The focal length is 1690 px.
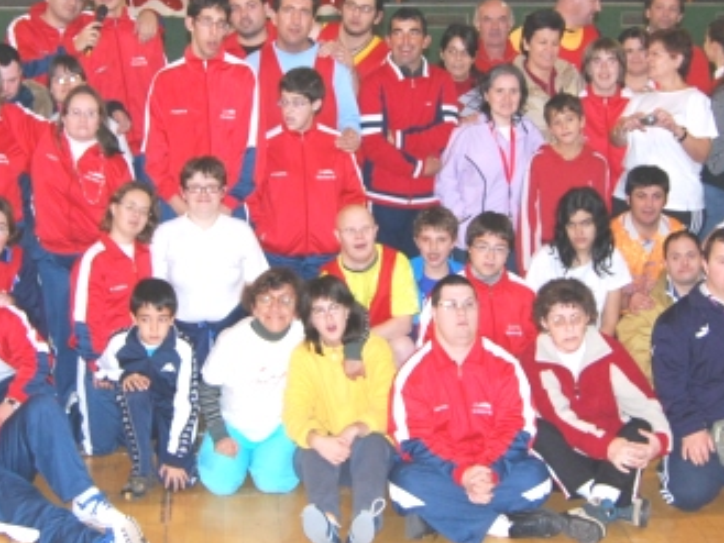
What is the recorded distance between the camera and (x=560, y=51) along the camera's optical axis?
8967 mm

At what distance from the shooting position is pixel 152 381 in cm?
695

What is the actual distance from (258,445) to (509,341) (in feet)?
3.68

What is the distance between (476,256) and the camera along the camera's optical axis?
7039mm

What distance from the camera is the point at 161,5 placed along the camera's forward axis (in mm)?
16350

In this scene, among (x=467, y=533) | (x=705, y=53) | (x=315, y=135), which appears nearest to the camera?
(x=467, y=533)

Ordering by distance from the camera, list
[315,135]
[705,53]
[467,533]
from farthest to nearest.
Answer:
[705,53]
[315,135]
[467,533]

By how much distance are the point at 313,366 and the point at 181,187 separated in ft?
5.04

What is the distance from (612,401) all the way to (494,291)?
68 centimetres

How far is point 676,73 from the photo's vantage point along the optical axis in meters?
8.04

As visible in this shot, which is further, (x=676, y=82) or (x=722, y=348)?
(x=676, y=82)

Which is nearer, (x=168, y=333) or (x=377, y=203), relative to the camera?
(x=168, y=333)

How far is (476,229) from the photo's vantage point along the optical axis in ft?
23.1

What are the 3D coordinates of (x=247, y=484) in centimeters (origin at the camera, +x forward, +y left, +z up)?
(706, 48, -89)

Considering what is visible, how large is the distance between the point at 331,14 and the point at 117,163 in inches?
106

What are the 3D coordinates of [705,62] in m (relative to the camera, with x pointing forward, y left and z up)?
(8.75, -1.77, 1.08)

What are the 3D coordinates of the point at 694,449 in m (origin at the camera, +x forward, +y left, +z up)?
(6.62, -1.29, -0.69)

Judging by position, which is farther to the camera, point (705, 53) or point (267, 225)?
point (705, 53)

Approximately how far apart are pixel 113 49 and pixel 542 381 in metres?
3.34

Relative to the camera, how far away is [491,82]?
7.80 metres

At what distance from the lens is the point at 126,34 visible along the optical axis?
8947mm

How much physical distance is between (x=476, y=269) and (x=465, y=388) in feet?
2.47

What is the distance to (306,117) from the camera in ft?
24.6
